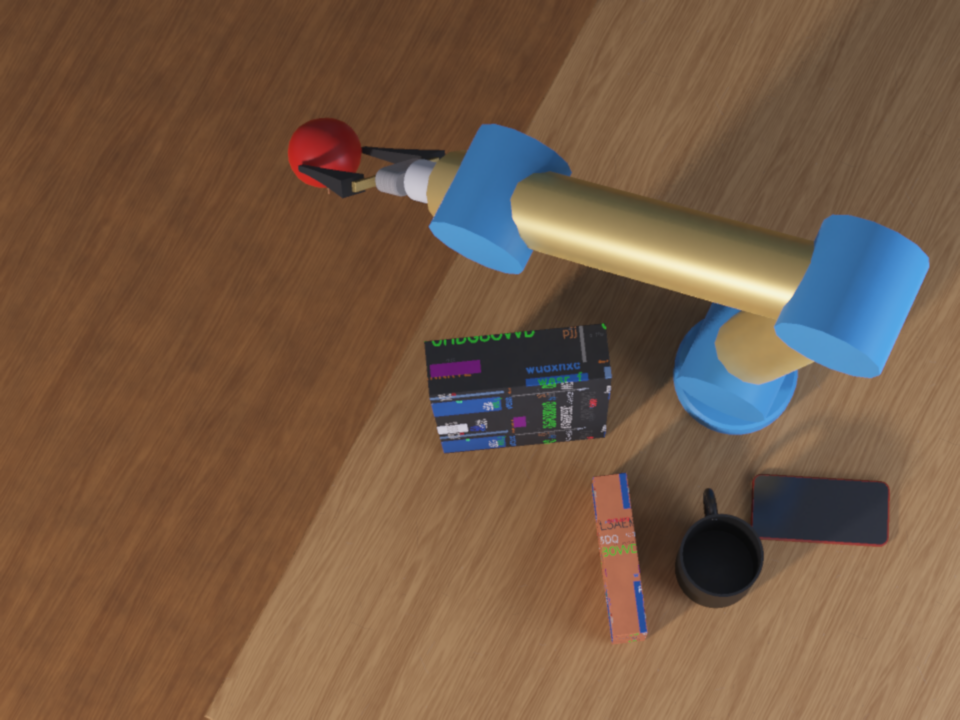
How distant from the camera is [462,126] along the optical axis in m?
3.451

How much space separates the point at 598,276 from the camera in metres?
2.467

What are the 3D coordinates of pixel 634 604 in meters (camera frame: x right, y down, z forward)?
(0.167, 0.265, 2.290)

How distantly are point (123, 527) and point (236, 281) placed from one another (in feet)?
1.418

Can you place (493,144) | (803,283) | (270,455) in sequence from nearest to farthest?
(803,283), (493,144), (270,455)

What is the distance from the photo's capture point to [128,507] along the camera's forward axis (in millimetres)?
3321

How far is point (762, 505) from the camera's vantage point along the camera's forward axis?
94.03 inches

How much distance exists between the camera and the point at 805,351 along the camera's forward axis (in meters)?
1.993

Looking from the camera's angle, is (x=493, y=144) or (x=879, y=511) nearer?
(x=493, y=144)

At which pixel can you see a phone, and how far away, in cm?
(820, 510), 238.5 cm

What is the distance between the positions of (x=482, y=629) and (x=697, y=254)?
1.915 ft

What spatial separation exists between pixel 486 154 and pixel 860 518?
0.627 m

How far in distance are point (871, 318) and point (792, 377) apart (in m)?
0.482

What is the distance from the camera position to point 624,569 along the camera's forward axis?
230.0 cm

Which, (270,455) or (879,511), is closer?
(879,511)

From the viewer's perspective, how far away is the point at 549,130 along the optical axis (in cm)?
251.1

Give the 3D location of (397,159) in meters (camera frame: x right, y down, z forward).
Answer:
(-0.091, -0.222, 2.341)

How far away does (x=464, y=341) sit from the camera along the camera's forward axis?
2.141 metres
